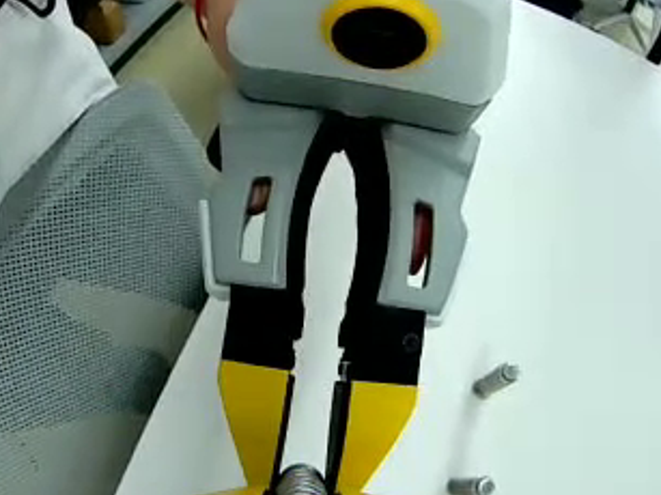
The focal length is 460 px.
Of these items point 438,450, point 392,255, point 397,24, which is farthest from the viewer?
point 438,450

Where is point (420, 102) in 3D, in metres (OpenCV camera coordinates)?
(0.026, -0.042, 0.125)

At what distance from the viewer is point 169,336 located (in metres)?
0.365

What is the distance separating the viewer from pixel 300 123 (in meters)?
0.138

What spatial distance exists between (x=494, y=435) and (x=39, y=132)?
14.79 inches

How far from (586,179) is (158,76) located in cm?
154.4

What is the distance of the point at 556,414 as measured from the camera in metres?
0.325

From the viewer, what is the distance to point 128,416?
33.4 centimetres

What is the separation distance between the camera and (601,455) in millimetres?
309

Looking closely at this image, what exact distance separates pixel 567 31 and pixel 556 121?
255 mm

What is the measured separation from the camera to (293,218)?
137 millimetres

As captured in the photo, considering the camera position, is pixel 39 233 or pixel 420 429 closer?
pixel 39 233

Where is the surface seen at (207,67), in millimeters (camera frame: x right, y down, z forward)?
(-444, -678, 1574)

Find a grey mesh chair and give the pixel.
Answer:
[11,435]

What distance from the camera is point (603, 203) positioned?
1.430 feet

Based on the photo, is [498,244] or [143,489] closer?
[143,489]

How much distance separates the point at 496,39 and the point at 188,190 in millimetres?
292

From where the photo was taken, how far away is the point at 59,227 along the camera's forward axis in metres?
0.269
